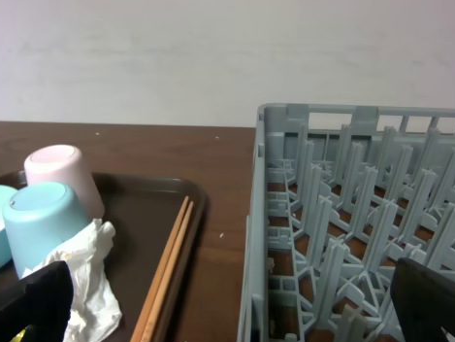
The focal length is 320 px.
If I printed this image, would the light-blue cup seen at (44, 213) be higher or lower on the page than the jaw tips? higher
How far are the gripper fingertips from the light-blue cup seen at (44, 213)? about 21.4 cm
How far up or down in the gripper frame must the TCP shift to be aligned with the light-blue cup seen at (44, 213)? 6.2 cm down
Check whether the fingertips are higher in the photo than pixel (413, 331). yes
